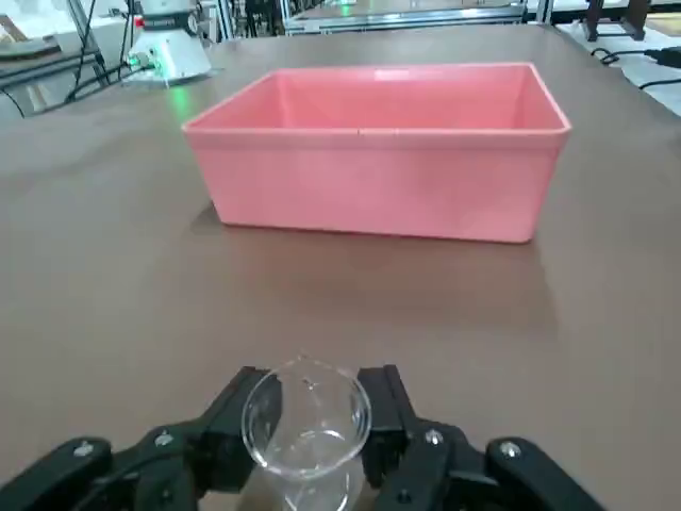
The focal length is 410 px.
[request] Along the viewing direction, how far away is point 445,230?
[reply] about 36.4 cm
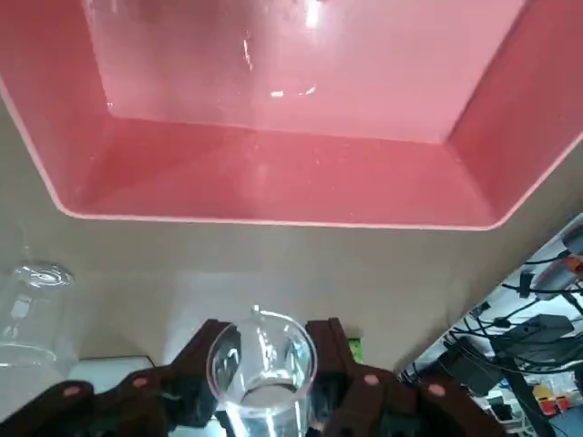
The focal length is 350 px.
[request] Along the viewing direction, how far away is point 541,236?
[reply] about 49.4 cm
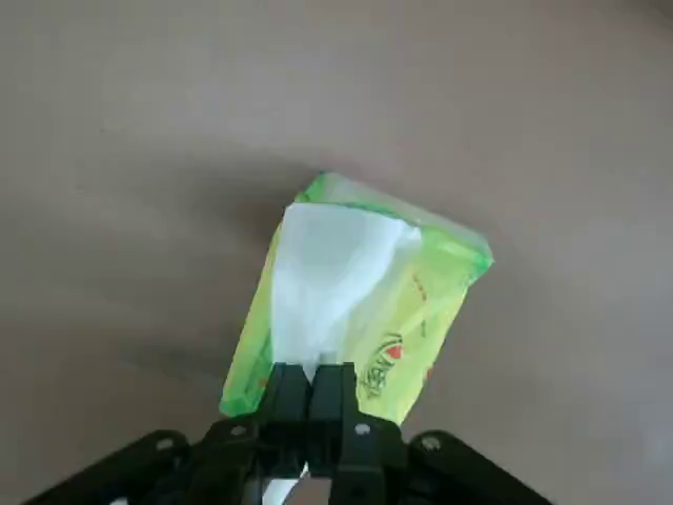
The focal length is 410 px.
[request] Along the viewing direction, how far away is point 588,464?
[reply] about 29.4 cm
